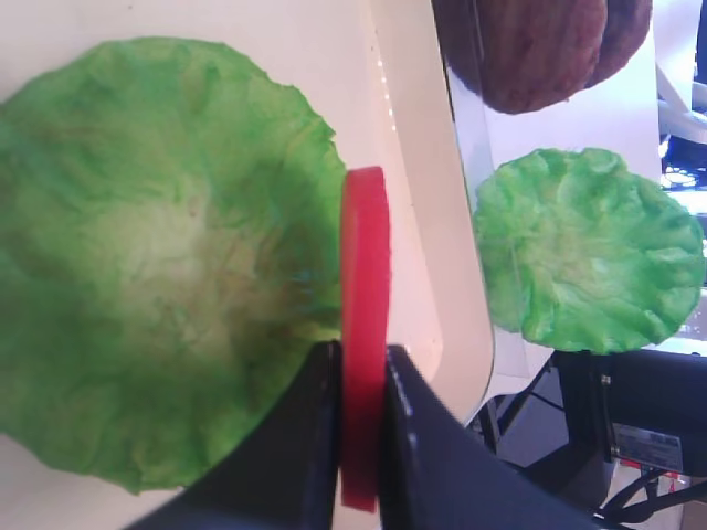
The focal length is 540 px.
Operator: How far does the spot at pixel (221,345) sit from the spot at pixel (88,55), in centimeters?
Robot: I'd say 8.0 cm.
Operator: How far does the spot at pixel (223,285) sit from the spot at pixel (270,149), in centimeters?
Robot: I'd say 4.2 cm.
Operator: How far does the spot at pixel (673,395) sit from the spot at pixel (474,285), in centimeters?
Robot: I'd say 27.9 cm.
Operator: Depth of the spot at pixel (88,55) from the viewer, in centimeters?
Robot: Looks like 12.2 cm.
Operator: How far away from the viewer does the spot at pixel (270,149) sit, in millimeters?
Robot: 160 mm or so.
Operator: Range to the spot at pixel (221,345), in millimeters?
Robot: It's about 152 mm away.
